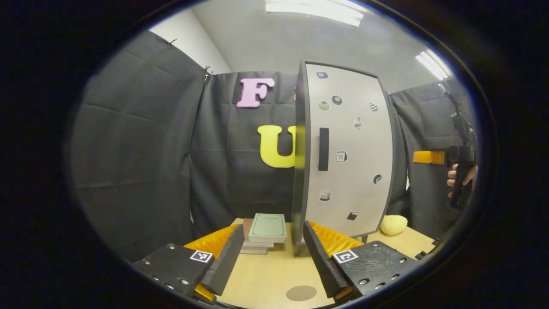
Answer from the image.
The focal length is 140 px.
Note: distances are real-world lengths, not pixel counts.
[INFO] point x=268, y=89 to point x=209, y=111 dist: 55.0 cm
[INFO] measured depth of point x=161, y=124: 68.1 cm
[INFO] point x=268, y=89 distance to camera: 105.3 cm
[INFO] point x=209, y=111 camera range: 98.5 cm
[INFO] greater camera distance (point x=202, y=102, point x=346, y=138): Point x=202, y=102
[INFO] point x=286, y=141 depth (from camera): 101.7 cm
